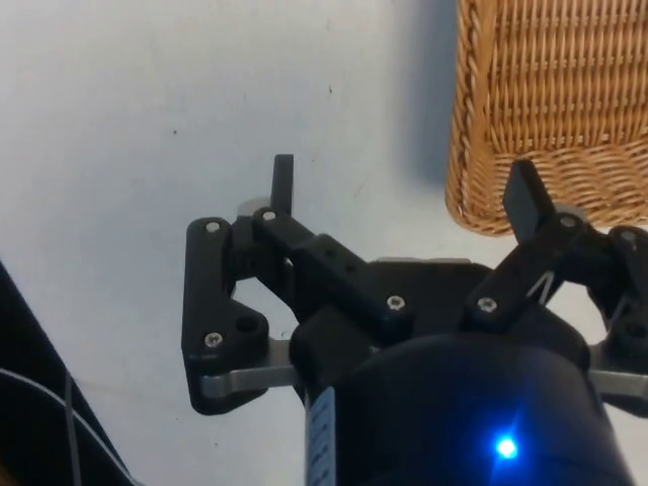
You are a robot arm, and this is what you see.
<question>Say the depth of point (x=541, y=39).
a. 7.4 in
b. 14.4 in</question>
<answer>b</answer>
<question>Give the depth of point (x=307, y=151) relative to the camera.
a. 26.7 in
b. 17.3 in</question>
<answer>b</answer>
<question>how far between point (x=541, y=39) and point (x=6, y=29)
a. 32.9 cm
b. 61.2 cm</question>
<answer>a</answer>
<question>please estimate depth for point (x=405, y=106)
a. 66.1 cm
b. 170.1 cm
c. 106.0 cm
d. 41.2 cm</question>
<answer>d</answer>
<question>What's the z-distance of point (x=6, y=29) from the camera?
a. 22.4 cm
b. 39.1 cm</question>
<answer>b</answer>
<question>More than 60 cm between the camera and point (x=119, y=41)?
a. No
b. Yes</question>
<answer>a</answer>
